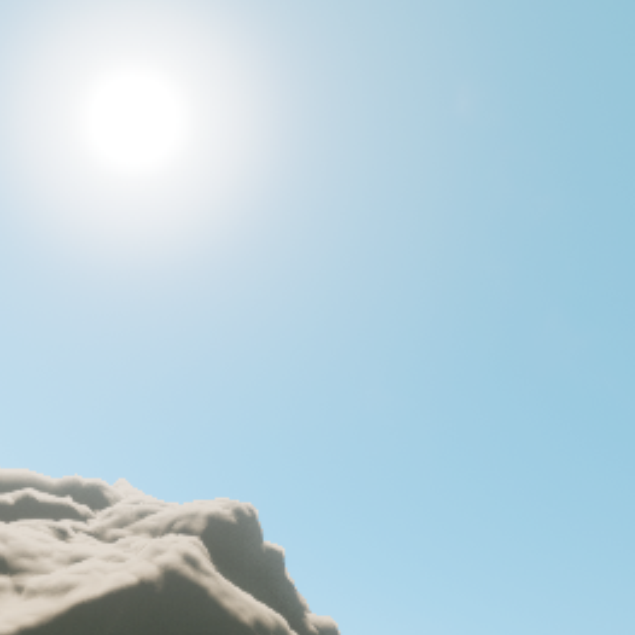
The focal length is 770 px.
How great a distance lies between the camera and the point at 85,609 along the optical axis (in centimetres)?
3688

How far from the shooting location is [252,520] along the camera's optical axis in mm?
59771

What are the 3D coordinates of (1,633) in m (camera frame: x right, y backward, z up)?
(-14.37, -33.34, -14.09)

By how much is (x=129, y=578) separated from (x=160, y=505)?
2056 centimetres

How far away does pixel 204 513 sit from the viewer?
54443mm

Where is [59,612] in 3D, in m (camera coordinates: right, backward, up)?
(-12.59, -36.00, -13.97)

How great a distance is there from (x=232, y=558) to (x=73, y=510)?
1319 cm

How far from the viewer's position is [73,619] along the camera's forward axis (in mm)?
36240

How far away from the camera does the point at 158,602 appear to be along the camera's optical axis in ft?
130

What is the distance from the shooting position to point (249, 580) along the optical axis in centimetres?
5534

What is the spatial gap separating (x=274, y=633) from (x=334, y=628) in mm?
21118

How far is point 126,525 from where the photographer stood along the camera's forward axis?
5483 cm

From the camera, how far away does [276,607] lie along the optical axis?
5662 cm

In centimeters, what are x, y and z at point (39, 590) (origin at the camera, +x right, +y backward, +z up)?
(-1447, -3835, -1387)

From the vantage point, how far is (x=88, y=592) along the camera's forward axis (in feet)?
123
